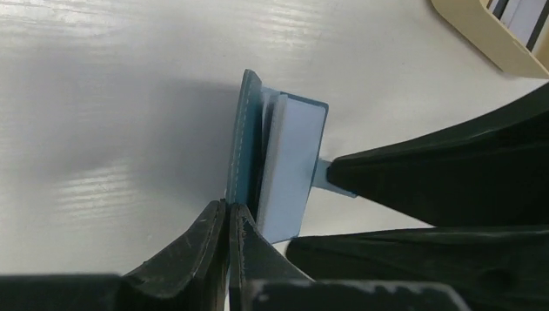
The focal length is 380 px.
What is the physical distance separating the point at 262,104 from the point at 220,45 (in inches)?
3.78

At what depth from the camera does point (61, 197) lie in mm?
199

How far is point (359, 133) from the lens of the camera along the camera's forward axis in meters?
0.308

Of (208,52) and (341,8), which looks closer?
(208,52)

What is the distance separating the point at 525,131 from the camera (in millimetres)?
145

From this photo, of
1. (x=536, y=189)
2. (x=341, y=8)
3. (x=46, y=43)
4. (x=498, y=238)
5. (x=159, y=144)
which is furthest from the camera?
(x=341, y=8)

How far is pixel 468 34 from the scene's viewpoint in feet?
1.080

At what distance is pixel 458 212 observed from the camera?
0.179m

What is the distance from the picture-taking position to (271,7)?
241 mm

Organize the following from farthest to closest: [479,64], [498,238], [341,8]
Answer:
1. [479,64]
2. [341,8]
3. [498,238]

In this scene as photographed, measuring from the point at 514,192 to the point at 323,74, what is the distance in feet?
0.490

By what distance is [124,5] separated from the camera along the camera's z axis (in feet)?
0.642

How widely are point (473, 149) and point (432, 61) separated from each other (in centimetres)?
19.9

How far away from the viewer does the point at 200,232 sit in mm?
106

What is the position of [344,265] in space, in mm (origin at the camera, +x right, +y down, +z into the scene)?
(26, 41, 144)

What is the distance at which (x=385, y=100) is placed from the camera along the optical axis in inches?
12.36

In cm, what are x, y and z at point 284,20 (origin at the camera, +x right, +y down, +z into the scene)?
(0.6, -8.7, 24.8)

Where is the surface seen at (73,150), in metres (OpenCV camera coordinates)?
(-0.110, -0.003, 0.198)

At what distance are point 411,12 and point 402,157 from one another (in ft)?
0.595

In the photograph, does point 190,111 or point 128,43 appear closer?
point 128,43

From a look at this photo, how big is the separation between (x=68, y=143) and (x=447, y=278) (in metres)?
0.187

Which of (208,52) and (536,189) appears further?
(208,52)

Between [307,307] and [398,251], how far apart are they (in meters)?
0.105
